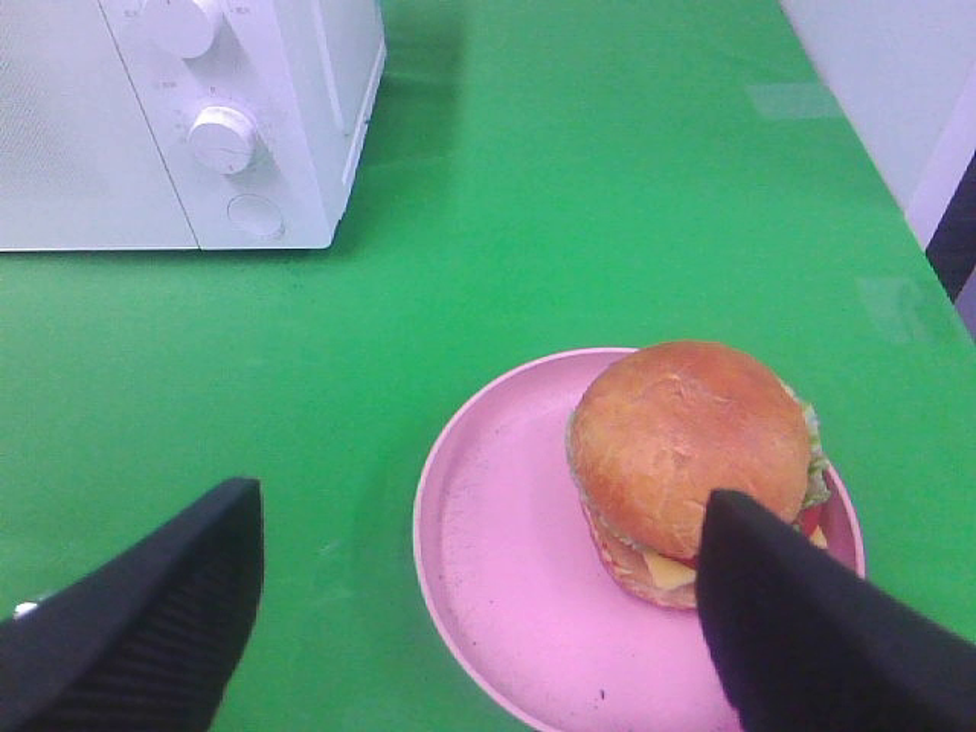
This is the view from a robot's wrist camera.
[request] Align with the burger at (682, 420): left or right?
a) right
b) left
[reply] a) right
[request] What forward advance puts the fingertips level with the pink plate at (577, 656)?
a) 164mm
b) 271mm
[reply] a) 164mm
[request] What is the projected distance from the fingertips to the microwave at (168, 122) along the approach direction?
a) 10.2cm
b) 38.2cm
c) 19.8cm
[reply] b) 38.2cm
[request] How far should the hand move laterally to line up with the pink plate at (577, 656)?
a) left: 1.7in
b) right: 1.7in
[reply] b) right: 1.7in
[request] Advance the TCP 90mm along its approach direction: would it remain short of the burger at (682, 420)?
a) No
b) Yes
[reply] b) Yes
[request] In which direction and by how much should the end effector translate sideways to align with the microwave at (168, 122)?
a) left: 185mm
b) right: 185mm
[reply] a) left: 185mm
